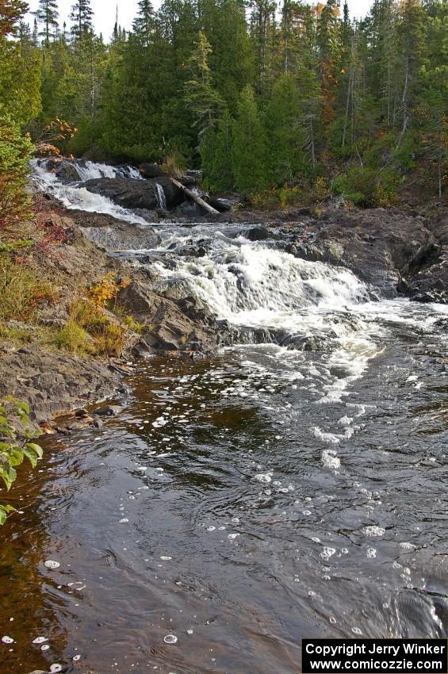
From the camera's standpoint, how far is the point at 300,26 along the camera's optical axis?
51.3 metres

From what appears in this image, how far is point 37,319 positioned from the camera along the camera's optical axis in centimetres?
945

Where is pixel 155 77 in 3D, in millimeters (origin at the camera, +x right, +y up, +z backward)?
(-5310, 20222, -40031)

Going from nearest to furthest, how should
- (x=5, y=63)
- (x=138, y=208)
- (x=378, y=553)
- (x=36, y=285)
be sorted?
(x=378, y=553)
(x=36, y=285)
(x=5, y=63)
(x=138, y=208)

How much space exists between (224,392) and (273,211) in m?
20.6

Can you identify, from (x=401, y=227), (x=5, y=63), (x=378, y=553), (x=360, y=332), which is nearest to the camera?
(x=378, y=553)

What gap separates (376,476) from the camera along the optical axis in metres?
5.79

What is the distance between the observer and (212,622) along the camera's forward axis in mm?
3736

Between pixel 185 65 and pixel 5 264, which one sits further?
pixel 185 65

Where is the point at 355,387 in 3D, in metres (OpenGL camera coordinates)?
(2.25, -0.86, -8.78)

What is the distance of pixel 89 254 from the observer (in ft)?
43.0

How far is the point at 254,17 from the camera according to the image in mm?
48344

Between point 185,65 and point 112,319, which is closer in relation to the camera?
point 112,319

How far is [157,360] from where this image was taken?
1023cm

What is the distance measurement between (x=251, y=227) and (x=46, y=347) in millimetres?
14595

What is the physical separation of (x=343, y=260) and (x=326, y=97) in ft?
71.0

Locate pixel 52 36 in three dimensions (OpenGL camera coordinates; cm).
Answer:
(-2651, 4657, -7956)

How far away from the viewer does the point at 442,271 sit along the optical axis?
59.9 ft

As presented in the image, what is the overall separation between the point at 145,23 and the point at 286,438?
151 feet

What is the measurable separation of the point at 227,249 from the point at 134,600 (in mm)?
14915

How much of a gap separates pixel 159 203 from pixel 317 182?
942 cm

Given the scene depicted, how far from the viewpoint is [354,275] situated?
59.9 feet

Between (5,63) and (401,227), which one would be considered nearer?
(5,63)
